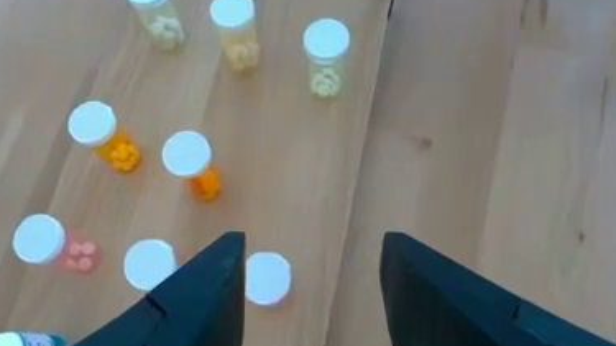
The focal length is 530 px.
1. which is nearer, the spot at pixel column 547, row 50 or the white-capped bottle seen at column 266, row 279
the white-capped bottle seen at column 266, row 279
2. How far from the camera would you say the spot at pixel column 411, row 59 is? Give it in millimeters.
429 millimetres
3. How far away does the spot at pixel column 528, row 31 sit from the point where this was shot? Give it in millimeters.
437 millimetres
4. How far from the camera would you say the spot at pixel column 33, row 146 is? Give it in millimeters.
410 millimetres
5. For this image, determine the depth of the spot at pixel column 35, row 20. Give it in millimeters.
449 millimetres
